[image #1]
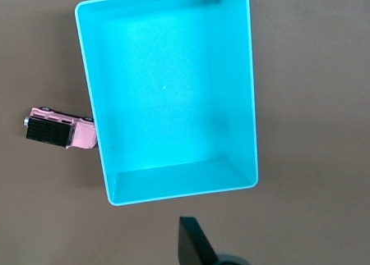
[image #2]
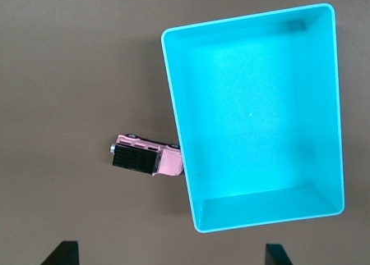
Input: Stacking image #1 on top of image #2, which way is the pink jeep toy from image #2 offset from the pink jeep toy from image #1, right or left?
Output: right
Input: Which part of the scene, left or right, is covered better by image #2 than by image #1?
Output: left
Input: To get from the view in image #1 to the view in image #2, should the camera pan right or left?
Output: left
